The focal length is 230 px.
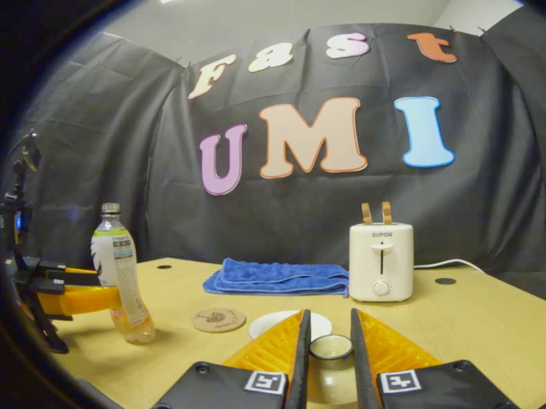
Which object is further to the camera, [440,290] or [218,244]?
[218,244]

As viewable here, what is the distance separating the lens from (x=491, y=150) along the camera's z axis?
0.448m

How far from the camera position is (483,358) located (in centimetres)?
10.4

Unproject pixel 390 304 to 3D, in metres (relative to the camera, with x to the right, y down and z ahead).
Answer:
(0.218, 0.223, 0.344)

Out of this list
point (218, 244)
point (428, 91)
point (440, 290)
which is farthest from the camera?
point (218, 244)

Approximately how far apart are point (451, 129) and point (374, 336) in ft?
2.610

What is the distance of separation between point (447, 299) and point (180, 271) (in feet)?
2.539

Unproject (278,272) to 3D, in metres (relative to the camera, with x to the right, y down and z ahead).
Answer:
(0.009, 0.196, 0.542)

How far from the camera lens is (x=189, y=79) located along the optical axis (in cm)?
116.6

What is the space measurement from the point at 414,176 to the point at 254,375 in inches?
29.10

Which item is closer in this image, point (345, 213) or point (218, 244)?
point (345, 213)

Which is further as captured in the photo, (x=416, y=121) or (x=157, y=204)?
(x=157, y=204)

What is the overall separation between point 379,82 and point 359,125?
24.0cm

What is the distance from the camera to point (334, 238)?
72.3 centimetres

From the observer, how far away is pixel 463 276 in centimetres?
40.5

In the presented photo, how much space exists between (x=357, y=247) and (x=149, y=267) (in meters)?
0.735

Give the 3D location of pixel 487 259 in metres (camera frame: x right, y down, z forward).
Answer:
(0.693, 0.199, 0.453)

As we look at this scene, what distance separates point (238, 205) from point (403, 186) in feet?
2.006

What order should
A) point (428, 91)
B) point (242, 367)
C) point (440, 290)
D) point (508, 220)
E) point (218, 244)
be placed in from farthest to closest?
point (218, 244) → point (428, 91) → point (508, 220) → point (440, 290) → point (242, 367)

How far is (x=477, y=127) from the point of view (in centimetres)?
47.6

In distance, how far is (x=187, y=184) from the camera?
1.002 metres

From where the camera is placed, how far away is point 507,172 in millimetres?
419

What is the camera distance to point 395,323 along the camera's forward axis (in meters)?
0.266
